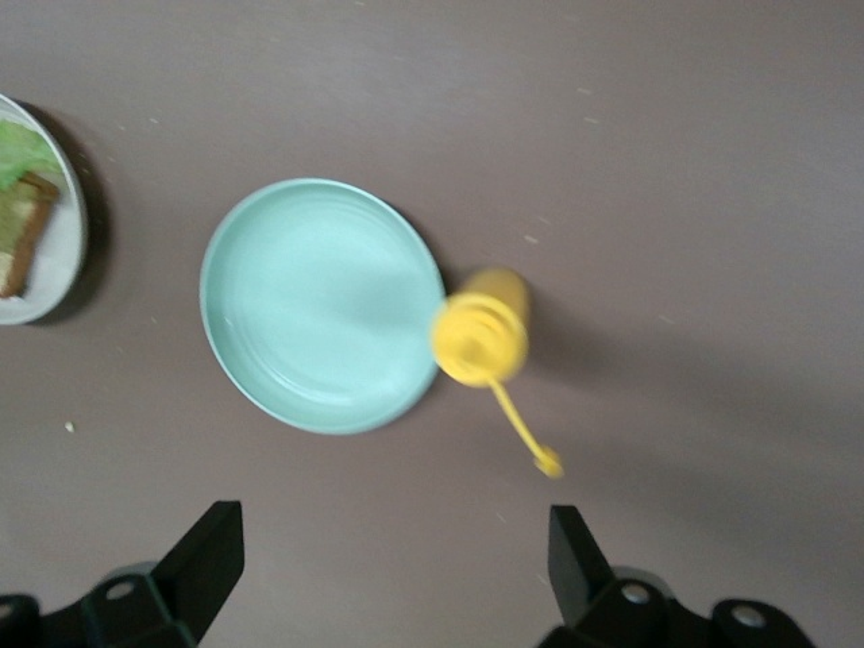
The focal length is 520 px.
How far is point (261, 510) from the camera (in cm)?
48.7
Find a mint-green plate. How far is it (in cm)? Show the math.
Location: (321, 289)
Edges: (306, 429), (334, 181)
Apparent span = sqrt((334 - 306)**2 + (429 - 181)**2) = 250 px
True span ~ 19.8 cm
Distance from the camera = focal length * true span / apparent span = 520 * 19.8 / 250 = 41.2 cm
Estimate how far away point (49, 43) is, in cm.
41.7
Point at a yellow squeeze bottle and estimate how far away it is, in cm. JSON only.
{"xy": [481, 324], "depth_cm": 25.3}
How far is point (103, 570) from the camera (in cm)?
54.3
